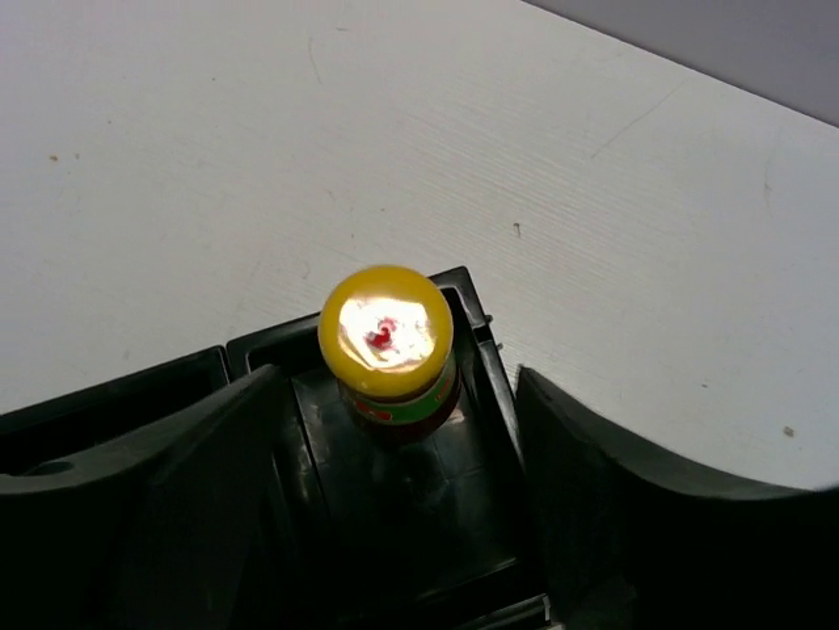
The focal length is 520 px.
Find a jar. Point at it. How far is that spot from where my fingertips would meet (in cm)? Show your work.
Where the fingertips would meet: at (398, 380), depth ~ 14.9 cm
Jar: at (386, 328), depth ~ 12.2 cm
Forward = object depth - fingertip depth = 12.2 - 14.9 = -2.7 cm
Right of the fingertips ~ -0.2 cm
Down from the fingertips ~ -1.5 cm
Distance = sqrt(forward**2 + right**2 + down**2) = sqrt((-2.7)**2 + (-0.2)**2 + (-1.5)**2) = 3.1 cm
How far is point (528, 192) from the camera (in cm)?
34.2
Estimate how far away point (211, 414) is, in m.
0.10
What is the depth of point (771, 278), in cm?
32.9
